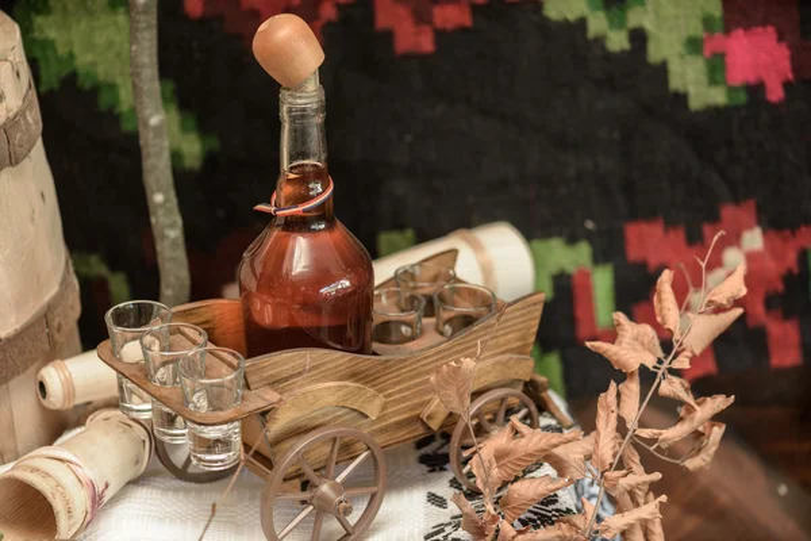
<question>Who's closer to the camera, the glass bottle or the point at (x=657, y=199)?</question>
<answer>The glass bottle.</answer>
<question>Estimate the distance between the camera and the bottle cork. Answer in cm.</question>
<answer>94.5 cm.</answer>
<question>Find the difference in distance from the camera, the point at (x=184, y=164) versus the point at (x=200, y=417). Answer in cm.</question>
<answer>31.4 cm.</answer>
<question>How far from the camera would you say the point at (x=554, y=306) is? Answer in cm.</question>
<answer>132.6 cm.</answer>
<question>The glass bottle seen at (x=304, y=250) from the shot glass seen at (x=212, y=395), distance? Answer in cm.</question>
<answer>11.1 cm.</answer>
